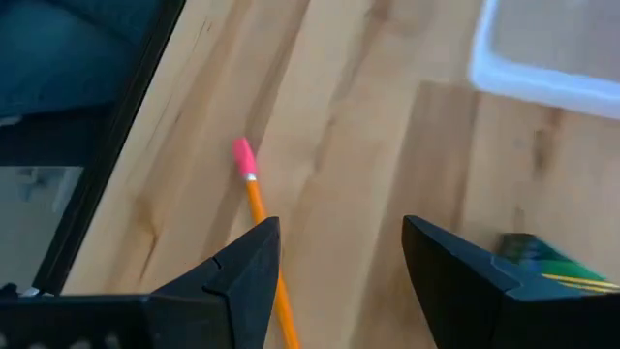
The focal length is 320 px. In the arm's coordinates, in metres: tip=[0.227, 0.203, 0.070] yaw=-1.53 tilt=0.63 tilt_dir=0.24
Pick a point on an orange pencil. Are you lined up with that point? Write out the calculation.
Orange pencil: pixel (244, 155)
Spot straight below the gripper: (352, 241)
Offset right in the image ≈ -0.069 m
Offset up in the image ≈ 0.055 m
Image right, in the arm's axes = (cos(yaw), sin(yaw)) = (cos(-1.53), sin(-1.53)) = (0.041, -0.999)
Image up, in the arm's axes = (-sin(yaw), cos(yaw)) = (0.999, 0.041)
Move = offset right · image right + offset up · image up = -0.069 · (0.041, -0.999) + 0.055 · (0.999, 0.041) = (0.052, 0.071) m
New position = tip + move = (0.227, 0.203) + (0.052, 0.071) = (0.279, 0.274) m
Length of the move = √(0.052² + 0.071²) = 0.088 m
Lined up (within 0.02 m)? 0.088 ≥ 0.02, so no
